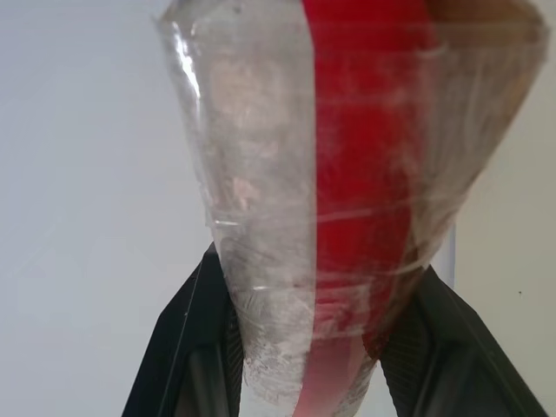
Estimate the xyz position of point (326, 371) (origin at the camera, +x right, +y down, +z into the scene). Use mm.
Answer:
(10, 35, 73)

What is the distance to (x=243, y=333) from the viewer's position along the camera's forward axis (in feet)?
0.235

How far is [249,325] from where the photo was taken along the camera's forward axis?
0.069 metres

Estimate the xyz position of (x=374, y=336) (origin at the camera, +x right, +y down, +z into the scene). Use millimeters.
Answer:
(19, 26, 68)

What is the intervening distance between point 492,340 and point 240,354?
5.0 cm

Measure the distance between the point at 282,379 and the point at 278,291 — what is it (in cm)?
2.6

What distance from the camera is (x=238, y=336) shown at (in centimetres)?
7.0

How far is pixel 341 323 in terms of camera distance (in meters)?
0.063

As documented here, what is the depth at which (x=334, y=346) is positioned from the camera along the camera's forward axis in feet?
0.219

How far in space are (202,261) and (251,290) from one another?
13 mm

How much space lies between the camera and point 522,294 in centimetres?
36.4

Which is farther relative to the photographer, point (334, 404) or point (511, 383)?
point (334, 404)

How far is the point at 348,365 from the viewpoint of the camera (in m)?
0.072

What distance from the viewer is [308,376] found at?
0.073 m

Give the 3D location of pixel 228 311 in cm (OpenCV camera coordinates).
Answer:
(-0.9, 1.9, 6.3)

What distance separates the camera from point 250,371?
79mm
